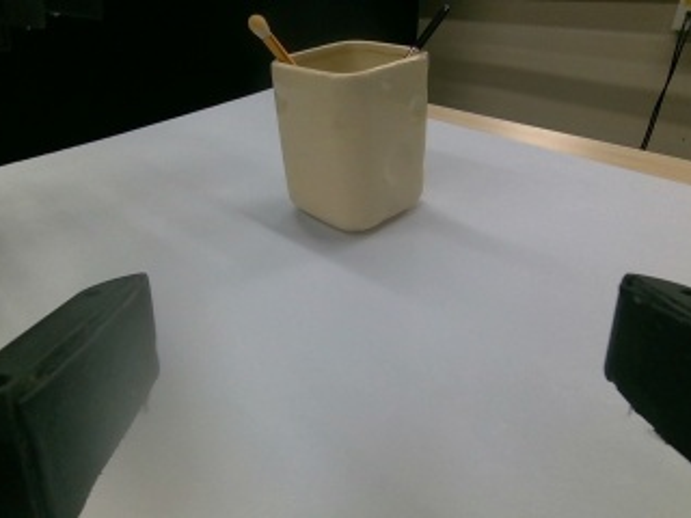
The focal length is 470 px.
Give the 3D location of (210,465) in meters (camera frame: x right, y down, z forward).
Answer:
(-0.056, 0.085, 0.191)

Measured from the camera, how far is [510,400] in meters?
0.208

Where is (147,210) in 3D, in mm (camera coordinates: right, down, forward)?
(-161, -40, 378)

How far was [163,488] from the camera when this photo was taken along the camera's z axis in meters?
0.183

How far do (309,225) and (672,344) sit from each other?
28.3cm

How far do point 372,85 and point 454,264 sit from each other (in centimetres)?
11.8

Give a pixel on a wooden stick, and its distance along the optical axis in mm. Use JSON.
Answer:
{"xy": [266, 37], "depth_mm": 293}

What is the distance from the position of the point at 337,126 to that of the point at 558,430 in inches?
7.70

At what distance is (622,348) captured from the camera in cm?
8.4

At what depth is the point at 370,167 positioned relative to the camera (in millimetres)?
299

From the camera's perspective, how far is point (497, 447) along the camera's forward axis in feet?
0.621

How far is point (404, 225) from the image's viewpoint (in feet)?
1.098

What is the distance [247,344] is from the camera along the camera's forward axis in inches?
9.72

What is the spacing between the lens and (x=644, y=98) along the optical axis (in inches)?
49.85

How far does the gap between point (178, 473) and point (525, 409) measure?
14.9cm

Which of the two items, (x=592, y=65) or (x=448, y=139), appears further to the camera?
(x=592, y=65)

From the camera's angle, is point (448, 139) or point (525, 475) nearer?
point (525, 475)

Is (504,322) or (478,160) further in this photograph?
(478,160)
